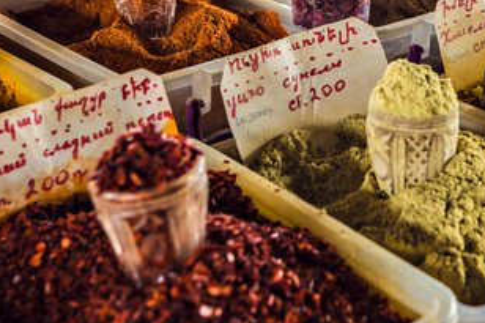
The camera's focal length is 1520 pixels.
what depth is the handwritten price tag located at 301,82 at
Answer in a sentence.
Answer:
Seen from the camera, the handwritten price tag located at 301,82 lies at a depth of 130 centimetres.
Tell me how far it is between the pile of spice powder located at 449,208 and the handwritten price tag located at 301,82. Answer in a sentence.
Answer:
Taking depth into account, the pile of spice powder located at 449,208 and the handwritten price tag located at 301,82 are 20 centimetres apart.
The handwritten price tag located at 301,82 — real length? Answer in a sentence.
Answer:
Measured along its longest side, the handwritten price tag located at 301,82 is about 14 centimetres.
